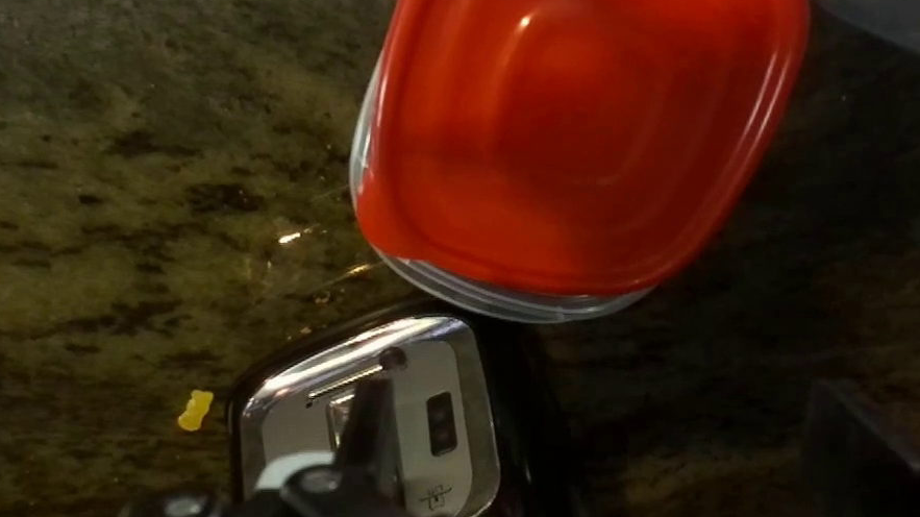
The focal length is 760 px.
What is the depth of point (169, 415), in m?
0.455
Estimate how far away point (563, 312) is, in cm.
35.0
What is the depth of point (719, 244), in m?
0.454
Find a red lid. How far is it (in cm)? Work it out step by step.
Position in the image: (587, 67)
Opposite edges: (375, 122), (775, 122)
Size in the image = 775 - 375 = 400 px
True size ~ 15.5 cm
Depth = focal length * true size / size in the image = 760 * 15.5 / 400 = 29.4 cm
